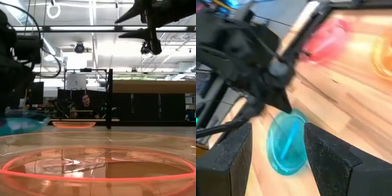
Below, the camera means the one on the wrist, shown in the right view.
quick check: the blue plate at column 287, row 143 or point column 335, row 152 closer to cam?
point column 335, row 152
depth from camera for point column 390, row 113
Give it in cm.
around 33.5 cm
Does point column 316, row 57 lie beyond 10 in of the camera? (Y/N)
Y
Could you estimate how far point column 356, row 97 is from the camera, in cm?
around 39.3 cm
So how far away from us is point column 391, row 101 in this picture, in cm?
around 34.5 cm
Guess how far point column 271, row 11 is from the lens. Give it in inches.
around 141.2 in
